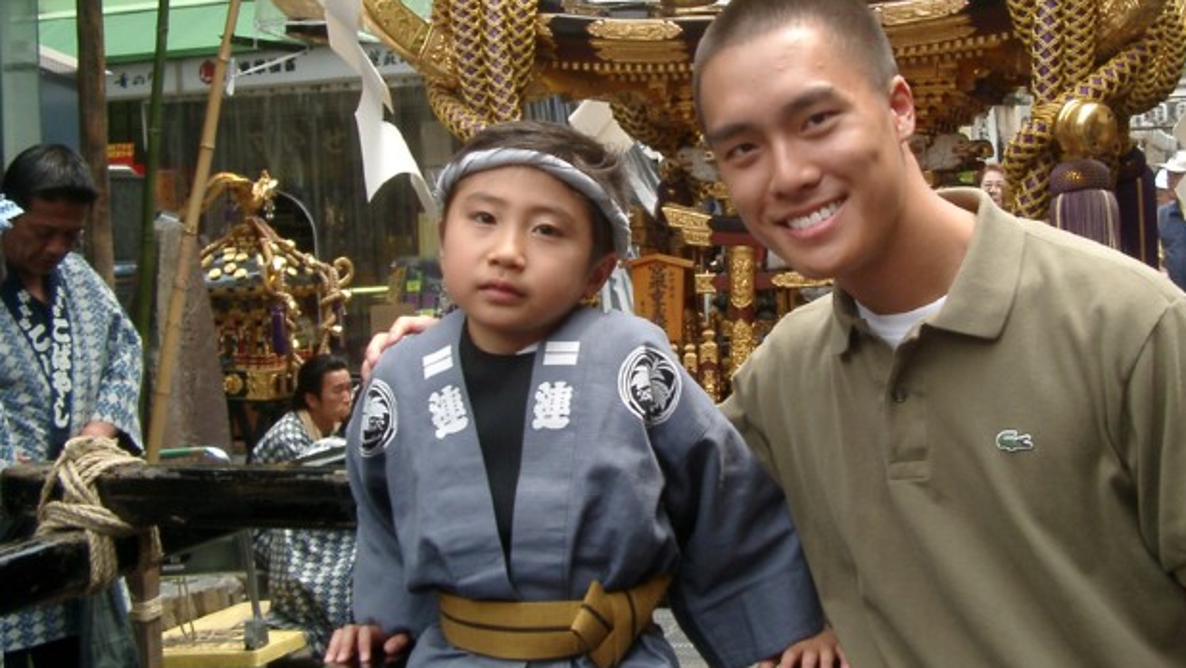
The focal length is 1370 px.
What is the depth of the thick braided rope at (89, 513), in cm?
208.6
